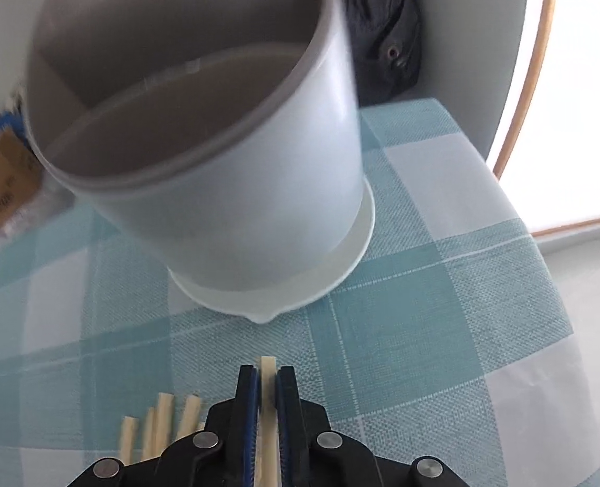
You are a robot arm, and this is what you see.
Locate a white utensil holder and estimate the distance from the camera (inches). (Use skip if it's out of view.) 217,148, 2.9 inches
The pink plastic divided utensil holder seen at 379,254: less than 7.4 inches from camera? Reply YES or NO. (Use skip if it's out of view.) skip
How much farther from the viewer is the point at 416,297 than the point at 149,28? 2.0 inches
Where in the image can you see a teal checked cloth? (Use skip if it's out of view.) 442,326
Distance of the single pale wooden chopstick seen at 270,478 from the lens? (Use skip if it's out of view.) 4.0 inches
